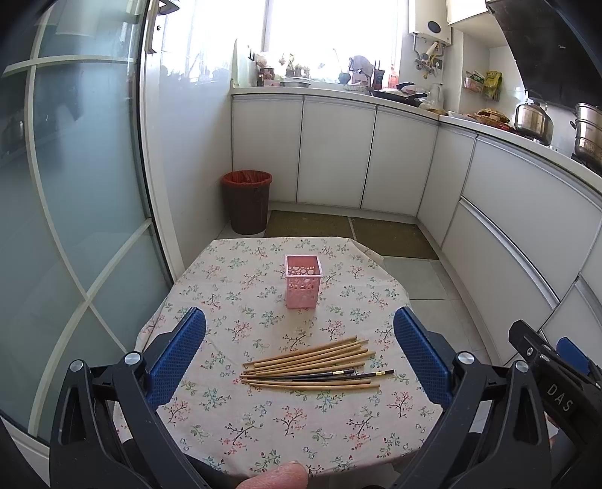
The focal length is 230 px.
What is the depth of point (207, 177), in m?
1.00
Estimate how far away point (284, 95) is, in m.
1.07
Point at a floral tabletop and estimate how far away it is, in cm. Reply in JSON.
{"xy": [226, 410], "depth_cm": 31.1}
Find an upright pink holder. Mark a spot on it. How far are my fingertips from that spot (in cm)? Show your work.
Where the fingertips would meet: pixel (300, 306), depth ≈ 13.1 cm
Upright pink holder: pixel (303, 281), depth ≈ 48.4 cm
Ahead = object depth − fingertip depth = 48.4 − 13.1 = 35.3 cm
Right of the fingertips ≈ 0.5 cm
Down from the fingertips ≈ 4.0 cm
Distance = √(ahead² + right² + down²) = √(35.3² + 0.5² + 4.0²) = 35.5 cm
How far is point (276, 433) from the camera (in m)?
0.29
